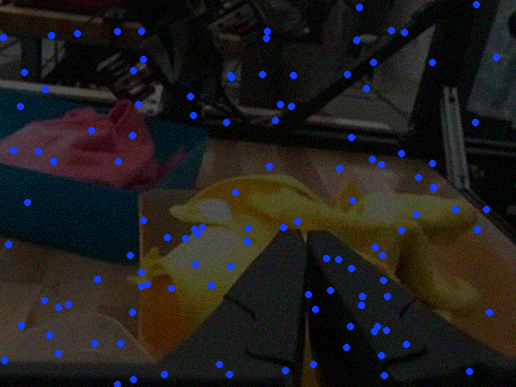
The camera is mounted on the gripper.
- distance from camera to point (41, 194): 42.4 cm
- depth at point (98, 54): 197.6 cm
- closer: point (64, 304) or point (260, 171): Point (64, 304)
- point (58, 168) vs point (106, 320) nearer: Point (106, 320)
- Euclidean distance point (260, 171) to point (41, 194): 30.1 cm
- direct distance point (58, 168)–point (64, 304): 12.1 cm
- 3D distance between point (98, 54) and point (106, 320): 186.9 cm
